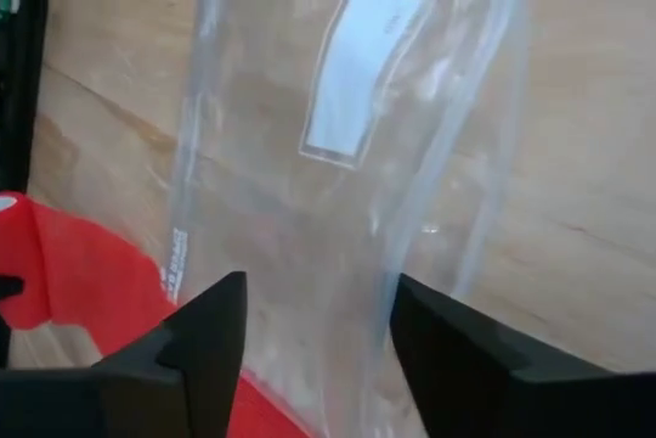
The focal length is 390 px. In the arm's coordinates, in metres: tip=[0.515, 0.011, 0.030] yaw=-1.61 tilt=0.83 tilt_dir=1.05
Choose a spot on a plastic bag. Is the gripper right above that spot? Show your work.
Plastic bag: pixel (374, 145)
Spot straight below the gripper: (391, 272)
Gap right in the picture ≈ -0.007 m
Gap up in the picture ≈ 0.045 m
Picture right, in the arm's axes = (cos(yaw), sin(yaw)) = (cos(-1.61), sin(-1.61)) = (-0.039, -0.999)
Picture up, in the arm's axes = (-sin(yaw), cos(yaw)) = (0.999, -0.039)
Move = gap right * picture right + gap up * picture up = -0.007 * (-0.039, -0.999) + 0.045 * (0.999, -0.039) = (0.045, 0.005) m
Target = tip + move = (0.515, 0.011) + (0.045, 0.005) = (0.560, 0.016) m
Length of the move = sqrt(0.045^2 + 0.005^2) = 0.045 m
Lined up (within 0.02 m)? 0.045 >= 0.02, so no
